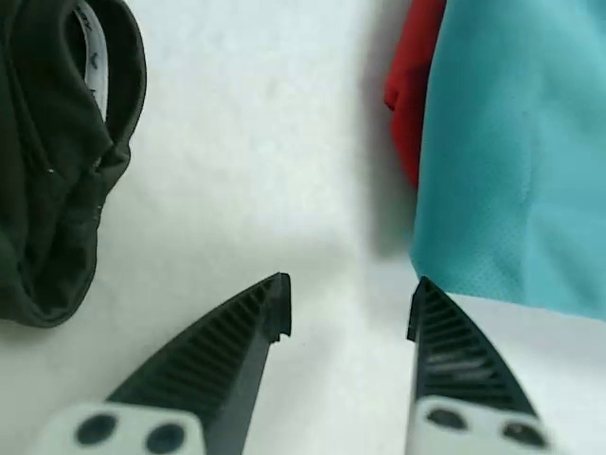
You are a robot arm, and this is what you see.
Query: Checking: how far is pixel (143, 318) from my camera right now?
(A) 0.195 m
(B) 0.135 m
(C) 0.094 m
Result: B
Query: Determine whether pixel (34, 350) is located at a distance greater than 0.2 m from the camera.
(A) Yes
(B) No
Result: B
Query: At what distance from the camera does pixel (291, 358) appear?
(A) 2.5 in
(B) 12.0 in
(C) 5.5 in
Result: C
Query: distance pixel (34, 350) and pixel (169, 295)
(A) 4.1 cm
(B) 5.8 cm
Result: A
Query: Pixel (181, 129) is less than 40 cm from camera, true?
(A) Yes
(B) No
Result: A
